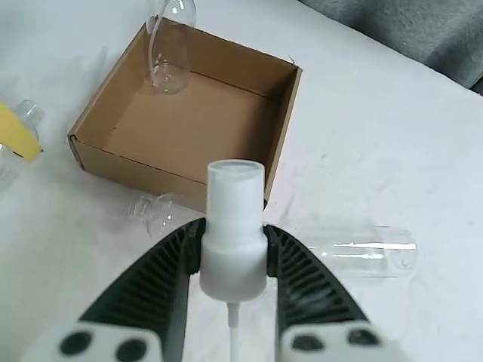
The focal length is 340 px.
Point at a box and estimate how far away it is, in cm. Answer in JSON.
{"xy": [98, 151], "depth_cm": 25.2}
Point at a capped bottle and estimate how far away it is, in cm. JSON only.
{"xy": [170, 56], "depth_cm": 32.2}
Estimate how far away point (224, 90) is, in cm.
35.8
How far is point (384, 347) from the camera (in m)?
0.075
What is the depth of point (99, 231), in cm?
27.2
